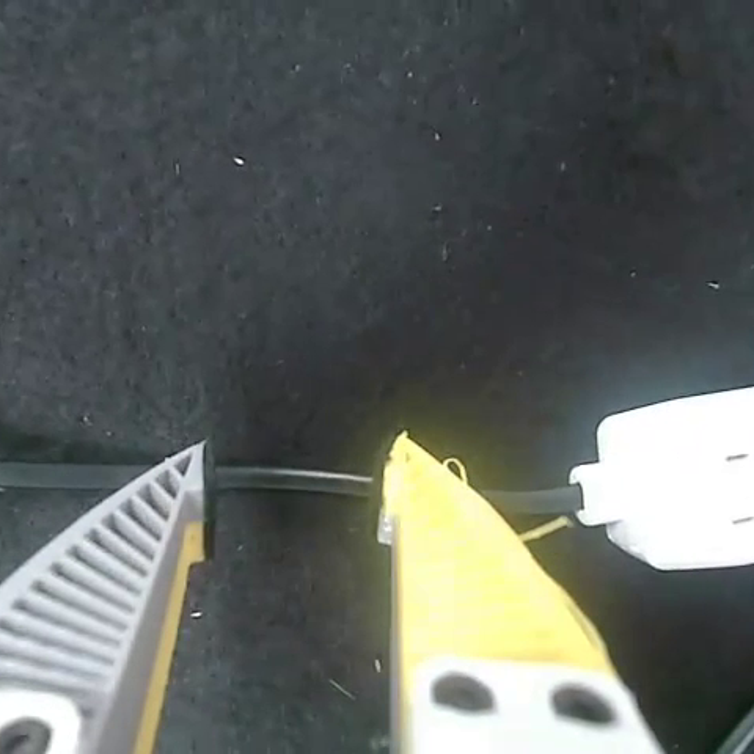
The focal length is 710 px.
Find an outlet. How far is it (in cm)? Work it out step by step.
Pixel: (720, 489)
Edges: (683, 398), (708, 567)
Apparent size = sqrt((708 - 683)**2 + (567 - 398)**2) = 171 px
True size ~ 3.1 cm
Depth = focal length * true size / apparent size = 710 * 3.1 / 171 = 12.9 cm
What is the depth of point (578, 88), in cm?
14.3
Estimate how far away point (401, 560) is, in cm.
9.3
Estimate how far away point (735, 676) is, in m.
0.151
